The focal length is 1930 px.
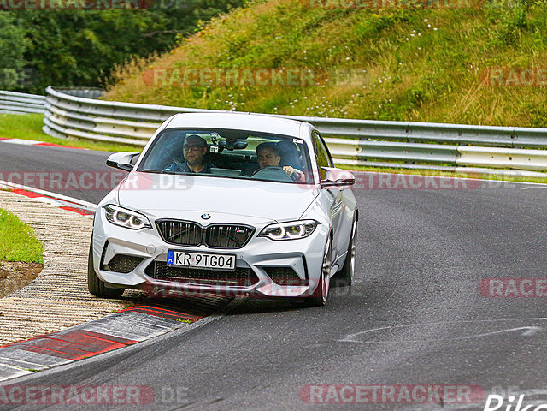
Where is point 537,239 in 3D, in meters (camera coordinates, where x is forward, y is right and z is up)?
(23.93, 3.26, -0.42)

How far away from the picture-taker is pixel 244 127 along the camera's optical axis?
1876cm

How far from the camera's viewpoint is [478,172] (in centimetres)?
4018

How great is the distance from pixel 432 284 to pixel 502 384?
6636 millimetres

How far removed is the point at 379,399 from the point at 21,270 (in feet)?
26.3

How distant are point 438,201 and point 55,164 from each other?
862 centimetres

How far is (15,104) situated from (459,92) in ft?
87.3

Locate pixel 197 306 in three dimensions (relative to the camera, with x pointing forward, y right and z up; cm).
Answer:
(1650, -65, -86)

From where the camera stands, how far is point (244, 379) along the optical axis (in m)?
12.1

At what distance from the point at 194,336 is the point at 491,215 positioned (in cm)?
1427

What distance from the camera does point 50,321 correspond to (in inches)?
581

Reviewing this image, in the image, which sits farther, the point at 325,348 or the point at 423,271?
the point at 423,271

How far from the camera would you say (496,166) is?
131ft

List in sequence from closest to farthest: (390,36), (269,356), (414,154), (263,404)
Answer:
(263,404)
(269,356)
(414,154)
(390,36)

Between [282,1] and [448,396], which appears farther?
[282,1]

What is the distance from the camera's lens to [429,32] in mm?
59016

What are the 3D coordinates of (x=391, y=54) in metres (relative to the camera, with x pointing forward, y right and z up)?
(57.66, 3.53, 4.50)

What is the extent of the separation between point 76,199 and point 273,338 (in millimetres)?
14427

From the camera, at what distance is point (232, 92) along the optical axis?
5779 cm

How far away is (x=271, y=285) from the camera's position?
1586cm

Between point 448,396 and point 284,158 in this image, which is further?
point 284,158

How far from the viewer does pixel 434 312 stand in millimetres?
16206

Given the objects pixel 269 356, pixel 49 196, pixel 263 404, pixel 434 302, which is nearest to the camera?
pixel 263 404
